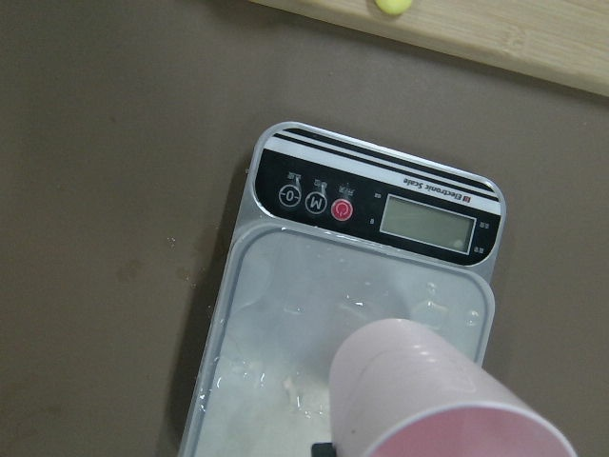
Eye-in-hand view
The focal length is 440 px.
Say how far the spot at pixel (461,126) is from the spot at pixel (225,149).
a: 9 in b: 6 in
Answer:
b
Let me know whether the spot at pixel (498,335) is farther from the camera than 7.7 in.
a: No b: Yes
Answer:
b
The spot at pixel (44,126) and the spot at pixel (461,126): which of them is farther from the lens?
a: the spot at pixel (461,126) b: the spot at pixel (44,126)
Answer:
a
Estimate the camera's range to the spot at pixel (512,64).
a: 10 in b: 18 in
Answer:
a
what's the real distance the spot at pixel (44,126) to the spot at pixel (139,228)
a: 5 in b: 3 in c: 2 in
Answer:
b
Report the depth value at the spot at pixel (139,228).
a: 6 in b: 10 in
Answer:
b
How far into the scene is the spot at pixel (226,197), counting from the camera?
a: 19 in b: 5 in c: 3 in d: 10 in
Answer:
d
